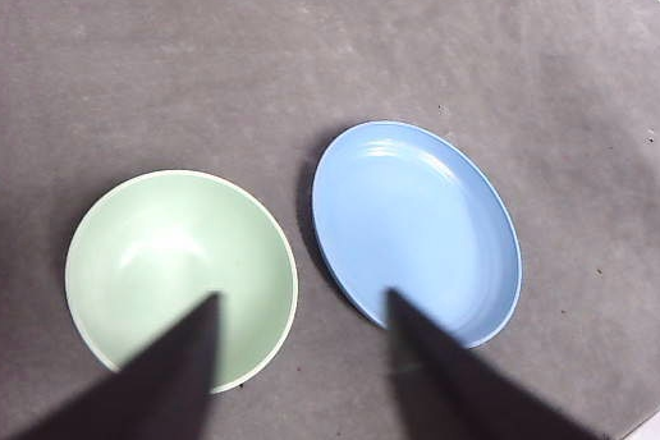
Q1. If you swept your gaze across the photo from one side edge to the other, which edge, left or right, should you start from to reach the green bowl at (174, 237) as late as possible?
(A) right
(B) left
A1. (A)

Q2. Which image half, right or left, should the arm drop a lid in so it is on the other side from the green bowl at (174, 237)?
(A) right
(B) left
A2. (A)

